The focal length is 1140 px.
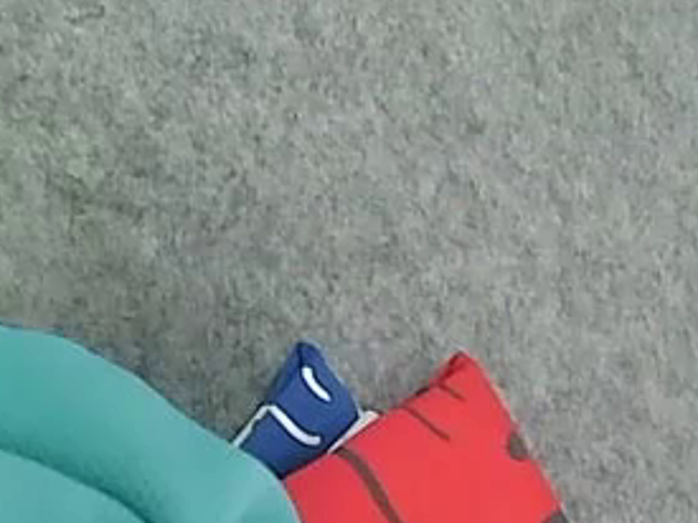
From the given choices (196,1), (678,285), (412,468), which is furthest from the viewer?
(678,285)

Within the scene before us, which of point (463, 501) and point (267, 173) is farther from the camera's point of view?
point (267, 173)

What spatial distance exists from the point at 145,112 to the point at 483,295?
5.36 inches

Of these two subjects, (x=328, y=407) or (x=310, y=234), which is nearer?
(x=328, y=407)

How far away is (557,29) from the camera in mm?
428

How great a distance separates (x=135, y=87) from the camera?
11.86 inches

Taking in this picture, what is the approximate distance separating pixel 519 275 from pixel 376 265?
0.066 metres

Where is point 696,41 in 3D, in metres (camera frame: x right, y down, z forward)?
(0.139, -0.087, 0.491)

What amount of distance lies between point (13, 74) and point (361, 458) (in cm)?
12.5

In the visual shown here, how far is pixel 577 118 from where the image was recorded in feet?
1.409

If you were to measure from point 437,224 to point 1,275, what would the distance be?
0.153 metres

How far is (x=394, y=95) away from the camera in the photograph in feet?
1.203

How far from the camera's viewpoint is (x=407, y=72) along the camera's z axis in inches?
14.67

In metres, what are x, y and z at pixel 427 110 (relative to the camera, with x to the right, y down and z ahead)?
(0.025, -0.047, 0.376)

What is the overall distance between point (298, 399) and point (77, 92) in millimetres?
96

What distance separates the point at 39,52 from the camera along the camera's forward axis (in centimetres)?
28.4

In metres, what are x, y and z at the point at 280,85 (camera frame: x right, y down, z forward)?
(-0.020, -0.050, 0.335)

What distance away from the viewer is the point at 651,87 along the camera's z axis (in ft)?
1.524

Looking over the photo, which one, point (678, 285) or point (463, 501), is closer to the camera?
point (463, 501)

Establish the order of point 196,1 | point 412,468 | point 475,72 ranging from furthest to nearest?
1. point 475,72
2. point 196,1
3. point 412,468

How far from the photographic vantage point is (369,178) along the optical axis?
1.163ft

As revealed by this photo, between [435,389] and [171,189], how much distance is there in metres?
0.087

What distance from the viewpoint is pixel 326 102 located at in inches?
13.66
